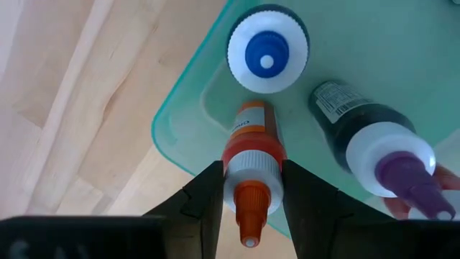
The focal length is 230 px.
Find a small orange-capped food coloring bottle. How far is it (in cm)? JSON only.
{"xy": [251, 173], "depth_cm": 9.3}
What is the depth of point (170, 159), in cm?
21.6
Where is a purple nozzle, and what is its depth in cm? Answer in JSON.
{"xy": [392, 162], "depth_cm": 8.2}
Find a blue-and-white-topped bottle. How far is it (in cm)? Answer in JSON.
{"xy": [267, 50], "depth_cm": 7.3}
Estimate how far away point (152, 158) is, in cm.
21.8
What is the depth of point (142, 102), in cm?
20.0
